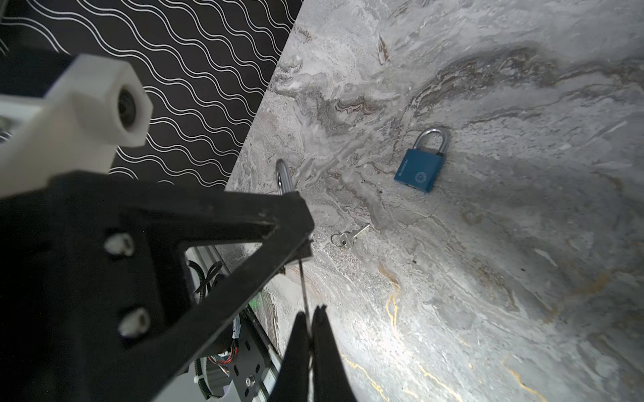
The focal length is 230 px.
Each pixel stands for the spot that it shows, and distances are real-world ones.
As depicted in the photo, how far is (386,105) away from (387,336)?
246 millimetres

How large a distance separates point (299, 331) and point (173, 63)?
0.550m

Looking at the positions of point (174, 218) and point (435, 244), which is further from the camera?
point (435, 244)

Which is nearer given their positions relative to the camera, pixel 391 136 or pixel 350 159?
pixel 391 136

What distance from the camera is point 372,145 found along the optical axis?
0.931ft

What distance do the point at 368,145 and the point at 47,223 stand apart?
0.912 ft

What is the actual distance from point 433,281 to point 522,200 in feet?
0.303

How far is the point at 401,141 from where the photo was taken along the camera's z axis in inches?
10.20

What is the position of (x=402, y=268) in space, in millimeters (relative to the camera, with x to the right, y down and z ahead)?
(91, 68, 223)

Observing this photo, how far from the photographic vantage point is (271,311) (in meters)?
0.329

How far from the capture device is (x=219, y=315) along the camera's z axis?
0.069m

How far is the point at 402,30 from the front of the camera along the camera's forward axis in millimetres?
299

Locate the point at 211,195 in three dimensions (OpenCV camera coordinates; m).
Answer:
(-0.036, 0.000, 0.082)

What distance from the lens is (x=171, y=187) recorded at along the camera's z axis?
7.7 centimetres

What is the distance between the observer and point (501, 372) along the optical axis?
0.160 metres

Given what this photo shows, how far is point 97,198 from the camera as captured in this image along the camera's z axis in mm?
65

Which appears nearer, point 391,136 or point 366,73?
point 391,136

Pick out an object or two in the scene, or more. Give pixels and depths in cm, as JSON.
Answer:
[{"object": "padlock", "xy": [420, 170], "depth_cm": 22.3}]
